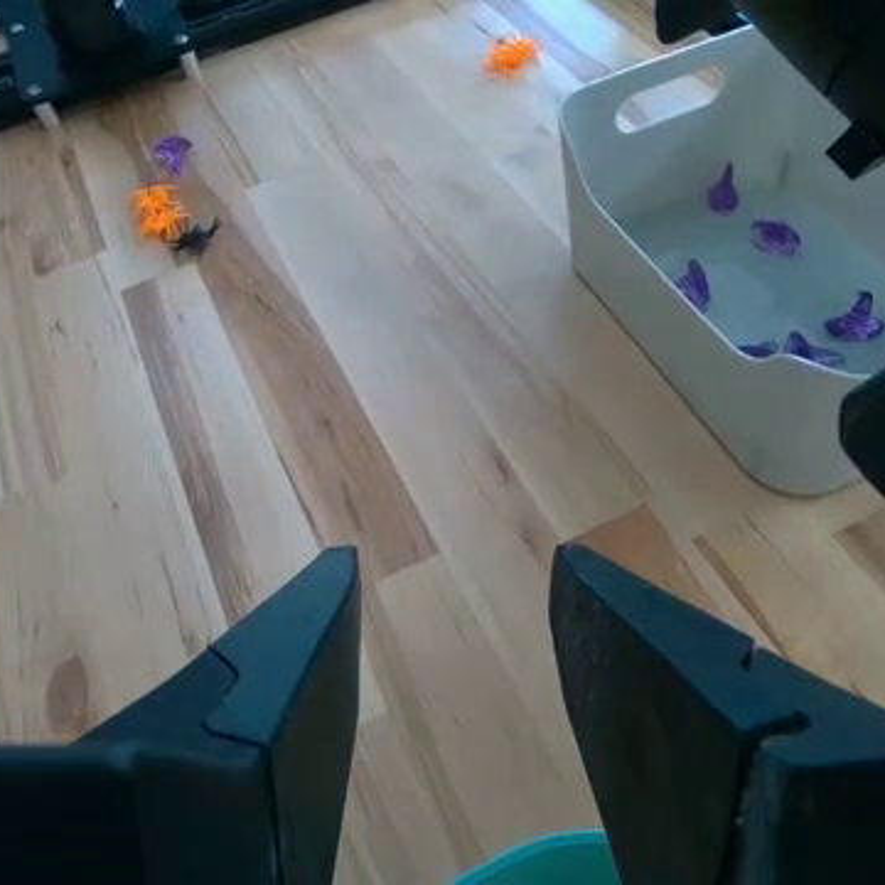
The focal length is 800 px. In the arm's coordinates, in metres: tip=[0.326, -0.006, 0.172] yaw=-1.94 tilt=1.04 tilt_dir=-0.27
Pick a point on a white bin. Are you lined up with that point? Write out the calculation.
White bin: pixel (881, 247)
Where the gripper would land if it went straight down: (519, 860)
Gap right in the image ≈ 0.193 m
Gap up in the image ≈ 0.247 m
Image right, in the arm's axes = (cos(yaw), sin(yaw)) = (cos(-1.94), sin(-1.94)) = (-0.361, -0.933)
Image up, in the arm's axes = (-sin(yaw), cos(yaw)) = (0.933, -0.361)
Move = gap right × image right + gap up × image up = 0.193 × (-0.361, -0.933) + 0.247 × (0.933, -0.361) = (0.161, -0.269) m
Target = tip + move = (0.326, -0.006) + (0.161, -0.269) = (0.487, -0.275) m
Distance to move = √(0.161² + (-0.269)²) = 0.313 m
Lined up (within 0.02 m)? 0.313 ≥ 0.02, so no
